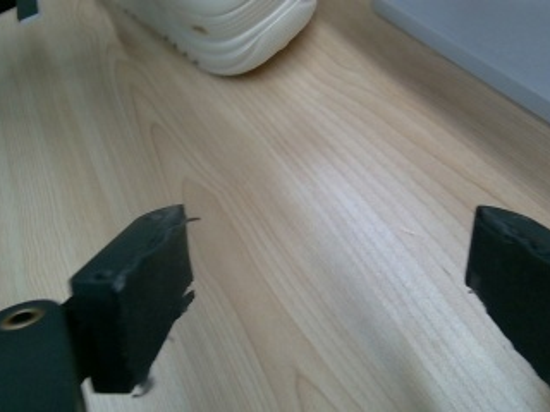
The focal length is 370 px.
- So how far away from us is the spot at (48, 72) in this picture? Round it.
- approximately 32cm
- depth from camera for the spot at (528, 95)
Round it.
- approximately 19cm
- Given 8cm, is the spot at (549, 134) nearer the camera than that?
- no
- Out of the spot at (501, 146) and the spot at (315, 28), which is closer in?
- the spot at (501, 146)
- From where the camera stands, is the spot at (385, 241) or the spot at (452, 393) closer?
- the spot at (452, 393)
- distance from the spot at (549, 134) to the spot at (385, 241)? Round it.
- approximately 11cm
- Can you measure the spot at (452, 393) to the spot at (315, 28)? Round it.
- approximately 25cm
